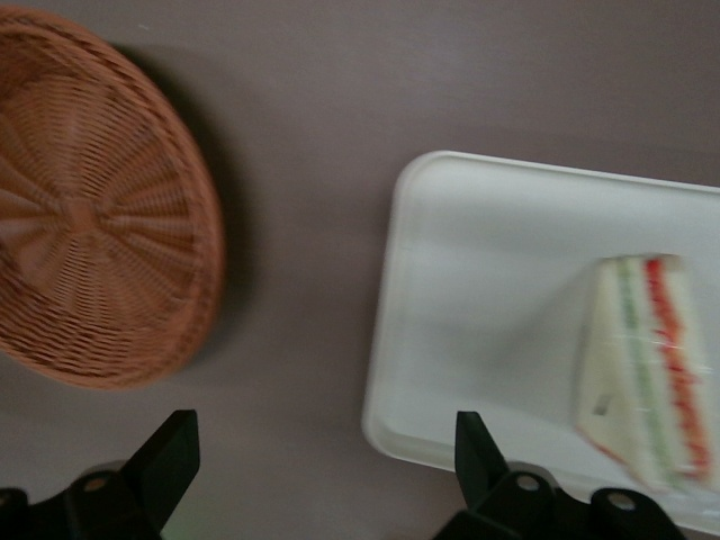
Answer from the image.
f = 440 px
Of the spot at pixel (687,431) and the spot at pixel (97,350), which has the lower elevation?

The spot at pixel (97,350)

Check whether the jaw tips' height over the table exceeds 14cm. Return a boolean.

True

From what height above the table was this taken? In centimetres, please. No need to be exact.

33cm

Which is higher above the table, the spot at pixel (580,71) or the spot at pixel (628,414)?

The spot at pixel (628,414)

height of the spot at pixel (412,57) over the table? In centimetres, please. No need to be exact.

0cm

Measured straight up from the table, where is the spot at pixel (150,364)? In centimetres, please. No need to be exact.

5cm

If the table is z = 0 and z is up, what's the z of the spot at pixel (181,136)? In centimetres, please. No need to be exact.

6cm

